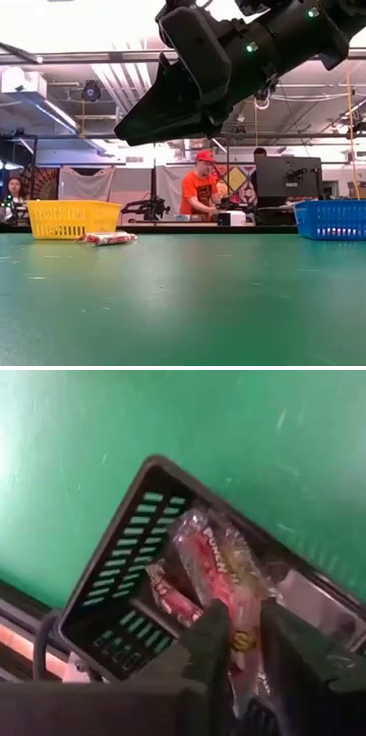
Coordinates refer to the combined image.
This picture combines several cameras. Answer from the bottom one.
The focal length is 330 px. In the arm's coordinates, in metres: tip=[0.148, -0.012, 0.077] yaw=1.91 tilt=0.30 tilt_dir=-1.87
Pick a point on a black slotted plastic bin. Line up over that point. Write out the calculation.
Black slotted plastic bin: pixel (125, 563)
Going straight down, the gripper lands at: (265, 570)
Offset right in the image ≈ -0.070 m
Offset up in the image ≈ 0.005 m
Image right, in the arm's axes = (cos(yaw), sin(yaw)) = (cos(1.91), sin(1.91)) = (-0.333, 0.943)
Image up, in the arm's axes = (-sin(yaw), cos(yaw)) = (-0.943, -0.333)
Move = offset right · image right + offset up · image up = -0.070 · (-0.333, 0.943) + 0.005 · (-0.943, -0.333) = (0.019, -0.068) m
Goal = tip + move = (0.148, -0.012) + (0.019, -0.068) = (0.167, -0.080) m
Distance to move = √(0.019² + (-0.068)²) = 0.071 m
Lined up already (within 0.02 m)? 0.071 ≥ 0.02, so no
